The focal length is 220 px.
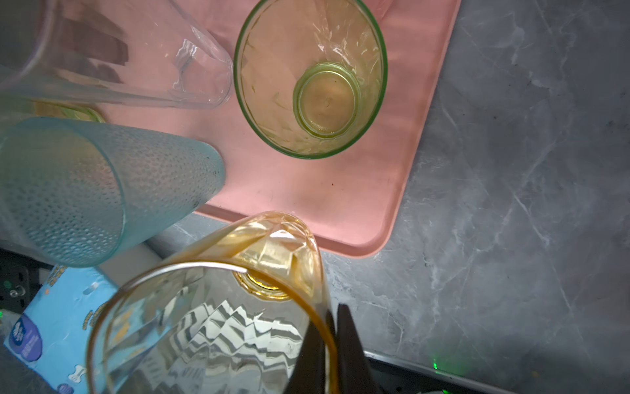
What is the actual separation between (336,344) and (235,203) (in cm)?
19.6

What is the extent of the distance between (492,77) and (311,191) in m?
0.19

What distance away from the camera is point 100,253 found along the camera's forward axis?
12.1 centimetres

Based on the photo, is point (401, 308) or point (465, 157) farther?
point (401, 308)

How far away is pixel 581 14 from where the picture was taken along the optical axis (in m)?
0.18

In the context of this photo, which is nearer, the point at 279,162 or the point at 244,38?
the point at 244,38

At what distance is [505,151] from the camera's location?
0.20 metres

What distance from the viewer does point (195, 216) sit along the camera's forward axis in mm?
245

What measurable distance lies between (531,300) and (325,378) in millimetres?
266

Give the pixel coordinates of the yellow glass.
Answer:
[204,324]

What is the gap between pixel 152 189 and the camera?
0.443 ft

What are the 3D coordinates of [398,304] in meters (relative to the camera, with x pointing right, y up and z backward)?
(0.075, -0.116, -0.239)

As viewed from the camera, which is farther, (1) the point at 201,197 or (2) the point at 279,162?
(2) the point at 279,162

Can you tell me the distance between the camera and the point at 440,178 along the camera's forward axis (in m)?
0.21

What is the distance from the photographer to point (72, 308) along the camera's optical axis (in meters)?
0.20

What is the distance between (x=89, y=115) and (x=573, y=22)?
452 millimetres

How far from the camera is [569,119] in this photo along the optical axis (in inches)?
7.54

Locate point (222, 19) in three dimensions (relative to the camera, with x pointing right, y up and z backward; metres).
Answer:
(-0.099, 0.147, -0.204)
